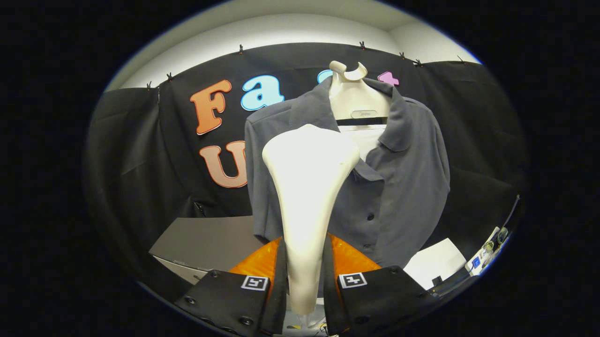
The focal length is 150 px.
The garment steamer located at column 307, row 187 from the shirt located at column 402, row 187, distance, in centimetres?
About 22.8 cm

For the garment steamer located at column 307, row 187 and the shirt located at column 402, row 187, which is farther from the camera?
The shirt

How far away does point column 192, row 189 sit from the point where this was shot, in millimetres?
About 922 mm

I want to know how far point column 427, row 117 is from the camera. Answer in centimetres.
About 22.2 cm

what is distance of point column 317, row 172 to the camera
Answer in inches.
About 4.9 in

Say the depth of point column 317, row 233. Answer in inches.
About 4.6 in

